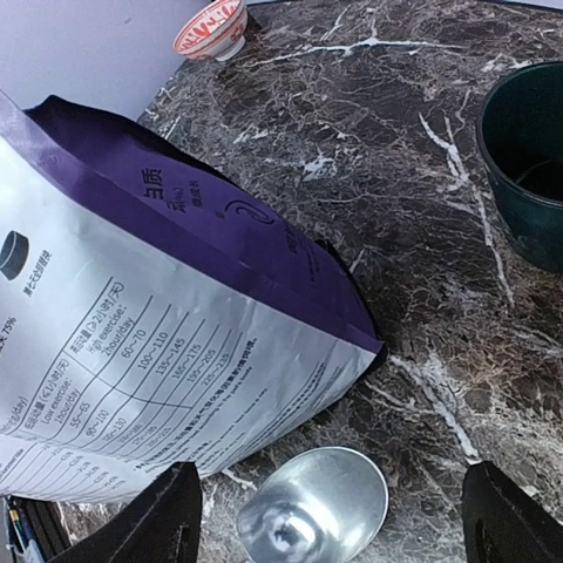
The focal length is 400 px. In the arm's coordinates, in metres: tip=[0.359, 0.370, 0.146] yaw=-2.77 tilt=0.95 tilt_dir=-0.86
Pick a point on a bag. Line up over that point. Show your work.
Bag: pixel (157, 325)
Where the gripper would land: (434, 466)
Offset right in the picture ≈ -0.047 m
Offset up in the picture ≈ 0.044 m
Picture right, in the arm's axes = (cos(yaw), sin(yaw)) = (cos(-2.77), sin(-2.77)) = (-0.932, -0.363)
Picture up, in the arm's axes = (-sin(yaw), cos(yaw)) = (0.363, -0.932)
Move = offset right × picture right + offset up × picture up = -0.047 × (-0.932, -0.363) + 0.044 × (0.363, -0.932) = (0.060, -0.024) m
Target = tip + move = (0.359, 0.370) + (0.060, -0.024) = (0.419, 0.346) m
Distance to move = √(0.060² + (-0.024)²) = 0.065 m
Lined up already (within 0.02 m)? 0.065 ≥ 0.02, so no
